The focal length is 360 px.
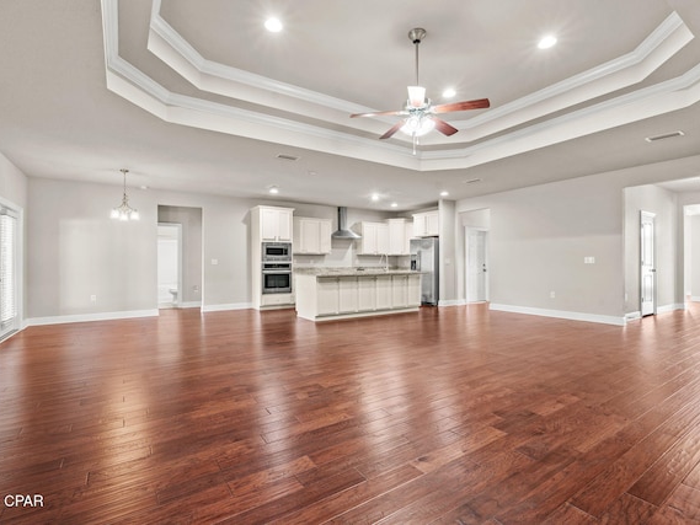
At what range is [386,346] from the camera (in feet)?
15.5

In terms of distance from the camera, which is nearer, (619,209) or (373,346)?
(373,346)

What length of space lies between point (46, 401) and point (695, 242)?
14.1 m

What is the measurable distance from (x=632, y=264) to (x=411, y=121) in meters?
6.01

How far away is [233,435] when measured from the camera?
2.29m

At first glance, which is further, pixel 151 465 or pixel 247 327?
pixel 247 327

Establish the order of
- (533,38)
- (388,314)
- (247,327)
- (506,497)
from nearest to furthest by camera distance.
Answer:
(506,497) < (533,38) < (247,327) < (388,314)

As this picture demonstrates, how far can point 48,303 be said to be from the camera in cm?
651

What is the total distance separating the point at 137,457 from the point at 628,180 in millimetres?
7595

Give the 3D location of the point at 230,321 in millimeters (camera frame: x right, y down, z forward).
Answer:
(-2248, 1110, 6718)

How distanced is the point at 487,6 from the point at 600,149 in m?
3.23

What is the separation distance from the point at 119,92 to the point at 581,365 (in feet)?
17.4

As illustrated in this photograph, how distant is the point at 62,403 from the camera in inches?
111

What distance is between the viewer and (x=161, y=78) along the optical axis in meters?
3.45

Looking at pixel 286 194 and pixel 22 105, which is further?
pixel 286 194

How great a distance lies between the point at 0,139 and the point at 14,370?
2.86 metres

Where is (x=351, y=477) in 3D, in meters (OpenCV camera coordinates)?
(0.01, 1.10, 1.84)

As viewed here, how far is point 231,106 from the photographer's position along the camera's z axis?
407cm

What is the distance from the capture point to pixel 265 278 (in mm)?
8216

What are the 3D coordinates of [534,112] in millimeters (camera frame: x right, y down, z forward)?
(2287, -1862, 4450)

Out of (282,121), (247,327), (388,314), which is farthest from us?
(388,314)

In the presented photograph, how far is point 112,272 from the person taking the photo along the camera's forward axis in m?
7.09

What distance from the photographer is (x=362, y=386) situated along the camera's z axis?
3184mm
